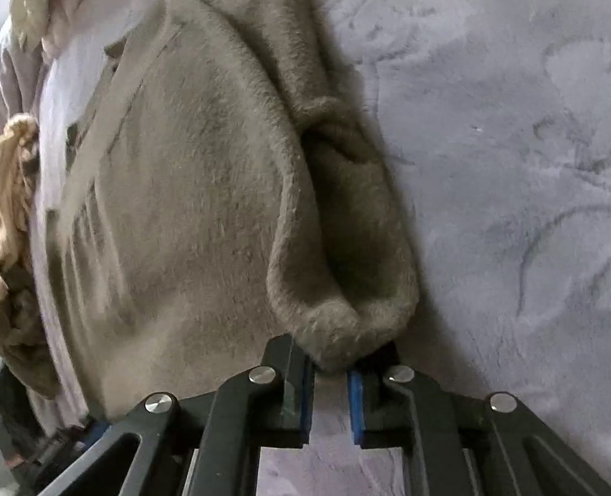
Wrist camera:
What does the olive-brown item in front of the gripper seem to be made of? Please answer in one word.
Fabric

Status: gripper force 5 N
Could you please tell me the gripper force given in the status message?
The gripper force is 5 N.

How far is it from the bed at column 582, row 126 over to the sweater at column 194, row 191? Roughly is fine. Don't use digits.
One hundred fifty-eight millimetres.

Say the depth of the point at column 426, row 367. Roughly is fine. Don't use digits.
One hundred millimetres.

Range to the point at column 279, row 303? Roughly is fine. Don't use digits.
Ninety-five millimetres.

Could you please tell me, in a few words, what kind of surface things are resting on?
A soft, pale grey cloth surface

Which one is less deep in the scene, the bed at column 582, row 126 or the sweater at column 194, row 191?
The bed.

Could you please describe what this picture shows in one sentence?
A black two-fingered gripper is at the edge of an olive-brown piece of cloth lying on a soft grey surface, with more crumpled fabric at the left.

